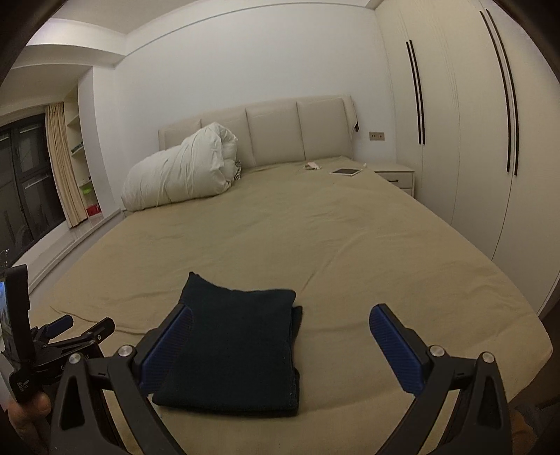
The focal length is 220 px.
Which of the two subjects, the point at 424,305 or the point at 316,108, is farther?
the point at 316,108

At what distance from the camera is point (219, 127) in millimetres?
1359

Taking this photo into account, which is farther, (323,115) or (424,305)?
(323,115)

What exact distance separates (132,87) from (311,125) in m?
2.011

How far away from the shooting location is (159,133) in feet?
5.750

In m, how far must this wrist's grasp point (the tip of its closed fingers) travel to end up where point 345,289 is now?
0.285

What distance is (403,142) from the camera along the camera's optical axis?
1.597m

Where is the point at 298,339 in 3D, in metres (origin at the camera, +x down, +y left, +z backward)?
(0.145, -0.027, -0.299)

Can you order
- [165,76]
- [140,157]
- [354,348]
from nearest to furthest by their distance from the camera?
1. [354,348]
2. [165,76]
3. [140,157]

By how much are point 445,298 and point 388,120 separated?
6.282 ft

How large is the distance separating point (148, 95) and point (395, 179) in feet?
8.347

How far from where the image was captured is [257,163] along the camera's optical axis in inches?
70.19

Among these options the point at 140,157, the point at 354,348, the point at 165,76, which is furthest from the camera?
the point at 140,157

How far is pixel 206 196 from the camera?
50.81 inches

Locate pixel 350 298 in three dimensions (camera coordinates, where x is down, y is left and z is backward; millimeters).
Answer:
(100, -124, -362)

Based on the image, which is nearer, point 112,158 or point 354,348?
point 354,348

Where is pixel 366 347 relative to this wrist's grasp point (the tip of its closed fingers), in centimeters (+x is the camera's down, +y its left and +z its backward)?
(11.2, -12.1, -13.4)

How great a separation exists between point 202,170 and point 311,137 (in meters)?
0.954

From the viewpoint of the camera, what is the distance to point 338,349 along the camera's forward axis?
271mm

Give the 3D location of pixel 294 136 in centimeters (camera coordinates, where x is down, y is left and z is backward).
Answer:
(-88.1, -11.6, -164.3)

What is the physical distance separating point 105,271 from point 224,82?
1782mm

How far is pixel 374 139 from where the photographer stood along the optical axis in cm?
169.9

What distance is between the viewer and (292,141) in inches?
65.56

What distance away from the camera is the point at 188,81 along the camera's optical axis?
1485mm

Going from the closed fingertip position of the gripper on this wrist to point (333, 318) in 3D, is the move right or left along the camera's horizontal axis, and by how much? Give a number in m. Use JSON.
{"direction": "right", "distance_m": 0.084}

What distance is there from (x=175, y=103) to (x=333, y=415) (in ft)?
7.793

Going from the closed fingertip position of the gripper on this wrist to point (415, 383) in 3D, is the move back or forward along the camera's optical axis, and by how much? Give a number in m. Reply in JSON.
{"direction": "back", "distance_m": 0.070}
